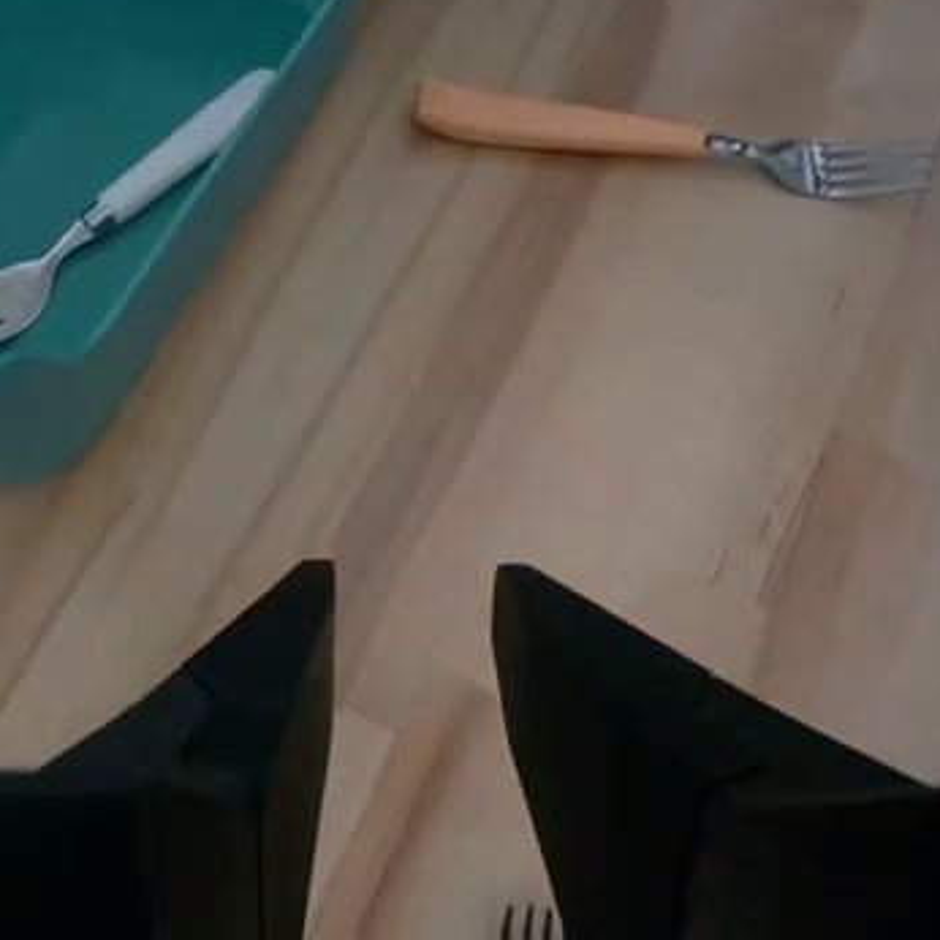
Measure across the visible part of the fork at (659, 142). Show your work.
Real size: about 20.8 cm
Edge pixels: (415, 113), (936, 175)
Size in pixels = sqrt((936 - 415)^2 + (175 - 113)^2) = 525 px
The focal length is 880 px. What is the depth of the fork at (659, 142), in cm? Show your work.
Depth = focal length * real size / size in pixels = 880 * 20.8 / 525 = 34.9 cm
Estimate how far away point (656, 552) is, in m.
0.296
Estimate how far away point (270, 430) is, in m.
0.302
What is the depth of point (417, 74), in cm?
34.7
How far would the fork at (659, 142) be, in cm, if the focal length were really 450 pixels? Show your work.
Depth = focal length * real size / size in pixels = 450 * 20.8 / 525 = 17.8 cm
